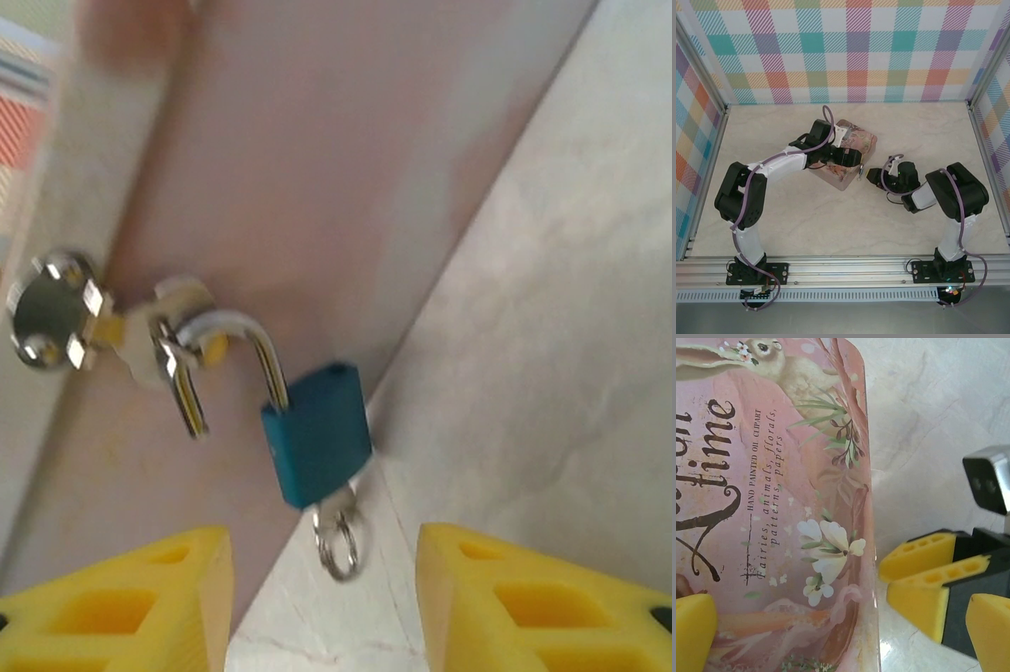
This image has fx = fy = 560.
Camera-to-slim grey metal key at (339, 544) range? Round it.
14cm.

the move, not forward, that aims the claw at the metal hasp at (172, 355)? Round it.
Left 3cm / up 3cm.

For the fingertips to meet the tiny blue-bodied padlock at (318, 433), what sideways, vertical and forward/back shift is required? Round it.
Left 0cm / up 0cm / forward 3cm.

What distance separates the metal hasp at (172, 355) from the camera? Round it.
10cm.

